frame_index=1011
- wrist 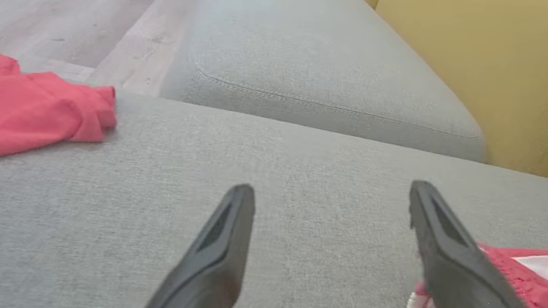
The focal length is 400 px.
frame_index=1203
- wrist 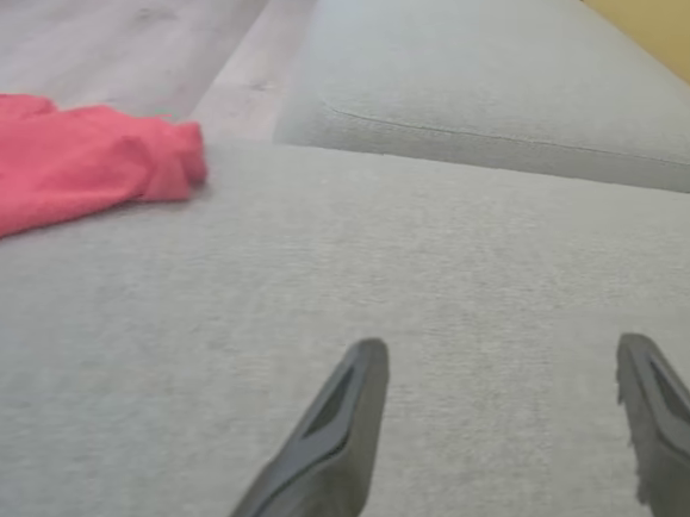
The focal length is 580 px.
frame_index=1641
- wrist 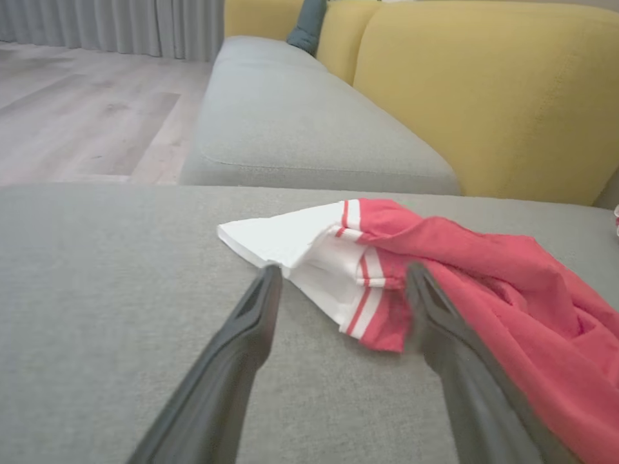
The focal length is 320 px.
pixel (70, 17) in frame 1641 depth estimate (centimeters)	292.3
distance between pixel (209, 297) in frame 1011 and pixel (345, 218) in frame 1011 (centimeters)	23.8
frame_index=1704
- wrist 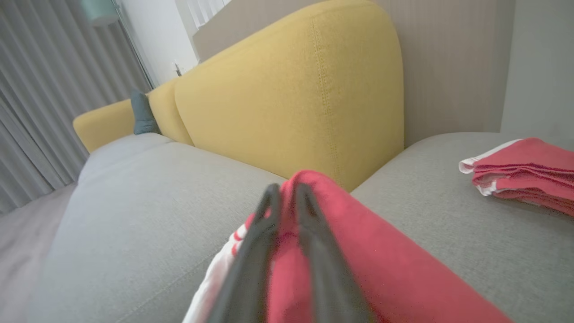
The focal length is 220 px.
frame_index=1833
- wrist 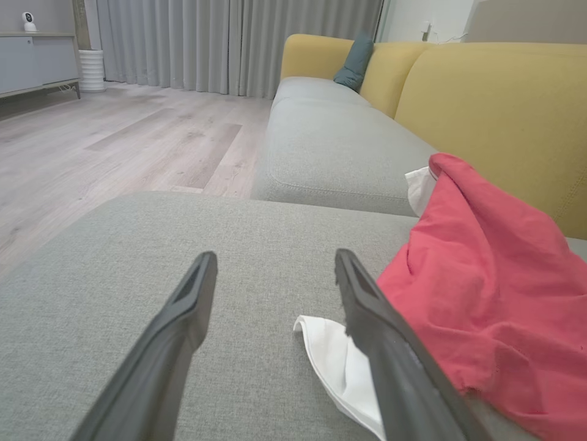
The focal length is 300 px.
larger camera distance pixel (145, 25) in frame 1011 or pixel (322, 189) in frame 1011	pixel (145, 25) in frame 1011
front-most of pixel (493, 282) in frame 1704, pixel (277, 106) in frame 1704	pixel (493, 282) in frame 1704
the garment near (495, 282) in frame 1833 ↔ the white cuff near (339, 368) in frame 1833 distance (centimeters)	16.1
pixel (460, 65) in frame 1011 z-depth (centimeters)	86.8
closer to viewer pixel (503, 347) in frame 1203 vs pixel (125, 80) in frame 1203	pixel (503, 347) in frame 1203
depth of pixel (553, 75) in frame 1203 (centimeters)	64.1
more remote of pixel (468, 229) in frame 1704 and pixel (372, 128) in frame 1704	pixel (372, 128) in frame 1704
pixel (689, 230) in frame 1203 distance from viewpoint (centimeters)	33.6
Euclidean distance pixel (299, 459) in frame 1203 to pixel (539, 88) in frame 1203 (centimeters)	61.6
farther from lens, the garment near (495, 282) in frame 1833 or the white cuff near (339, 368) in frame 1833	garment
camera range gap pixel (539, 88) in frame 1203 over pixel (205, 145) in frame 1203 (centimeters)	22.3
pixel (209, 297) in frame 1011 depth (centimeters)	7.5
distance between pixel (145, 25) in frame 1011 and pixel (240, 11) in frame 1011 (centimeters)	93.1
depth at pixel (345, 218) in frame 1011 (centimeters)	30.2
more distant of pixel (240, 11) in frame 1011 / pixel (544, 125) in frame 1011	pixel (240, 11) in frame 1011
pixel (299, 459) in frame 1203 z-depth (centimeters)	7.9
